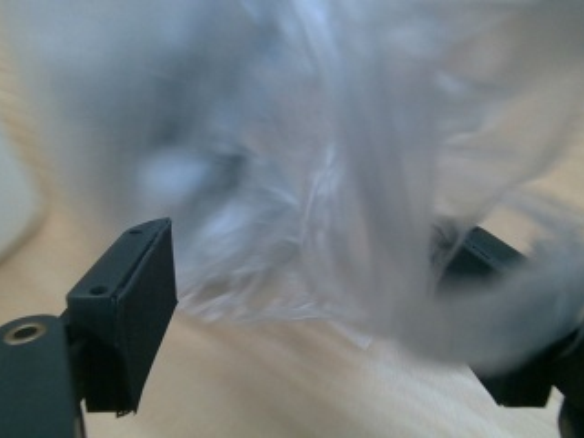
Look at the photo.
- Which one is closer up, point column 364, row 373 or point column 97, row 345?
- point column 97, row 345
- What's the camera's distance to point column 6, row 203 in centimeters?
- about 17.9 centimetres
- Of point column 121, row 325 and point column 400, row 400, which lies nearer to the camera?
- point column 121, row 325
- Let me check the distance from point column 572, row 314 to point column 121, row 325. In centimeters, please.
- about 7.7 centimetres
